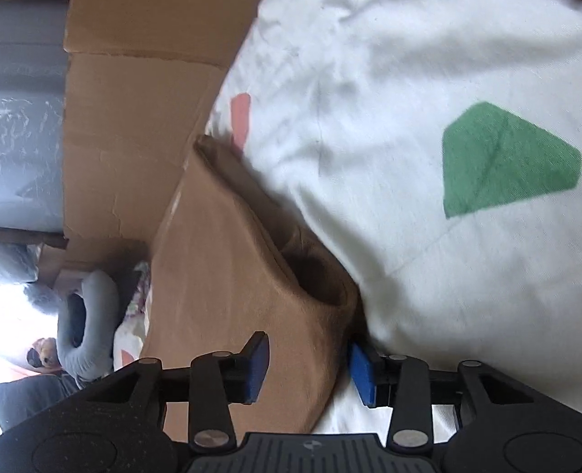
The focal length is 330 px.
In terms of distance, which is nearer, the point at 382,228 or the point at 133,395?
the point at 133,395

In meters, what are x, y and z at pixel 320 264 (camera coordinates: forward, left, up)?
(0.174, -0.015, -0.014)

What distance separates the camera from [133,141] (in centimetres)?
48.8

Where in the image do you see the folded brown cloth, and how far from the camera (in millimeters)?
(226, 280), 264 millimeters

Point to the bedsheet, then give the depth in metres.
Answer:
(454, 65), 0.110 metres

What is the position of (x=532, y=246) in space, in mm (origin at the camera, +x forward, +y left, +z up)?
(86, -75, -2)

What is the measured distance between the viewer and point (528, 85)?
0.272 feet

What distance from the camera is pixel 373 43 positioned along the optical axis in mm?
152

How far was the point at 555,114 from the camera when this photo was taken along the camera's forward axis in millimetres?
76

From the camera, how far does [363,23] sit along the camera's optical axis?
0.525ft

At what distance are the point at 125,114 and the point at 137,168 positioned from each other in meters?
0.14

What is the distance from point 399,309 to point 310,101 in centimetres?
14.0

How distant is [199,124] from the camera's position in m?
0.48

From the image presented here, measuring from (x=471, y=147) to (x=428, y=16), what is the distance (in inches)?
2.72

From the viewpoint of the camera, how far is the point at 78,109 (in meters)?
0.40

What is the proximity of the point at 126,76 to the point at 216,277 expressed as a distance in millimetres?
301

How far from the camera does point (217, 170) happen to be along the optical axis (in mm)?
288

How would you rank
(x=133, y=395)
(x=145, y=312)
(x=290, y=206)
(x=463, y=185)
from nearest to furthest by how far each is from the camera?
(x=133, y=395)
(x=463, y=185)
(x=290, y=206)
(x=145, y=312)

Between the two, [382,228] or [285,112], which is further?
[285,112]
